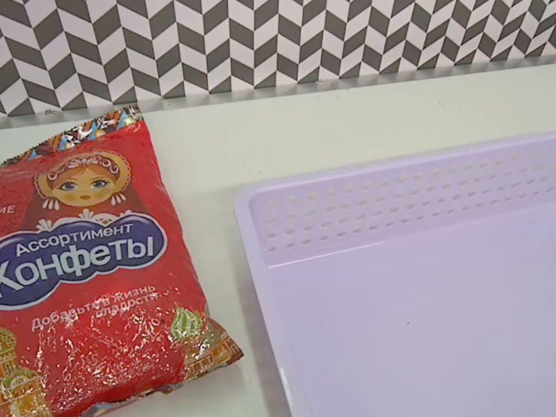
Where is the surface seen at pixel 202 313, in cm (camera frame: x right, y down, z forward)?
(-5.1, 7.0, 34.4)

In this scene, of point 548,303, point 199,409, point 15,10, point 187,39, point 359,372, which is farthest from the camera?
point 187,39

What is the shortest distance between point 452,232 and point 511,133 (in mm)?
171

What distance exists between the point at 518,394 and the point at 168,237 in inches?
11.02

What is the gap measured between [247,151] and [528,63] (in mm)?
398

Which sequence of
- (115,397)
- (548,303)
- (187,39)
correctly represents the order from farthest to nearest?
(187,39), (548,303), (115,397)

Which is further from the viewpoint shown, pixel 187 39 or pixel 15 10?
pixel 187 39

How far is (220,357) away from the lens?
33.3 centimetres

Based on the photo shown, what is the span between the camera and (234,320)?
0.387 m

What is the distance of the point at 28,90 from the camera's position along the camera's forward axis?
19.94 inches

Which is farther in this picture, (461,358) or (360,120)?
(360,120)

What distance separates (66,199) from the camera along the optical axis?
383 mm

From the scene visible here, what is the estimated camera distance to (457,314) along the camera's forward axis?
1.320ft

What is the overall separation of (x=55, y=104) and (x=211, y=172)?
0.176 metres

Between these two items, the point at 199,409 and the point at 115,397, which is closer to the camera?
the point at 115,397

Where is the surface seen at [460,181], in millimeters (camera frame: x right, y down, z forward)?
(153, -19, 423)

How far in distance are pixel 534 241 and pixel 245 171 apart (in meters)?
0.272

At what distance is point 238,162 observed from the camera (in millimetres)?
497

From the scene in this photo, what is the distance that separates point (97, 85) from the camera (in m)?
0.522

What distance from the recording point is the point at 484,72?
627mm

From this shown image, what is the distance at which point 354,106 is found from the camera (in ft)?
1.853

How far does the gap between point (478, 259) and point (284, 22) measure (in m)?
0.287

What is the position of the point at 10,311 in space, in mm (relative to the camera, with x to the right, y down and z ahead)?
(-170, 64, 321)
